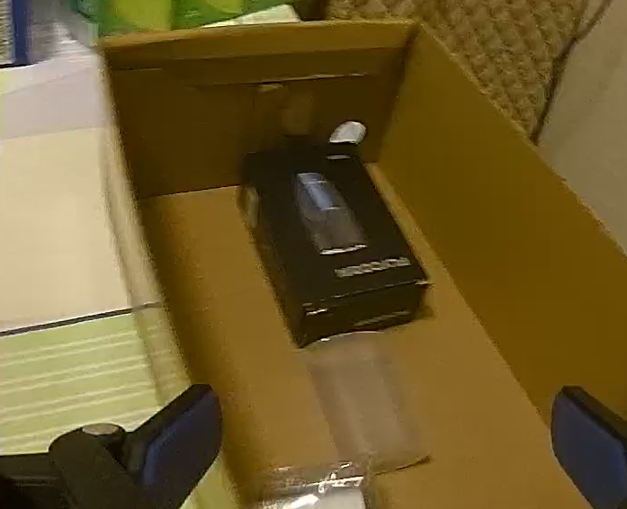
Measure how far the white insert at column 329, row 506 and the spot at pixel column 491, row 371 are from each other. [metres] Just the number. 0.139
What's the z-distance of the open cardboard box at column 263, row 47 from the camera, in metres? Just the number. 0.398
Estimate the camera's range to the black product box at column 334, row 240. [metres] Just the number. 0.398
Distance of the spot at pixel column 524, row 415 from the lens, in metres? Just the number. 0.389
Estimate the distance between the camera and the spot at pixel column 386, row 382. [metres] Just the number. 0.377
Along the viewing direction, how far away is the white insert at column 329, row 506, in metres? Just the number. 0.336
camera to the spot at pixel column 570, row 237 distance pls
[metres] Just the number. 0.337
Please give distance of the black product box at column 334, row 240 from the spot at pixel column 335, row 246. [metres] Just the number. 0.005
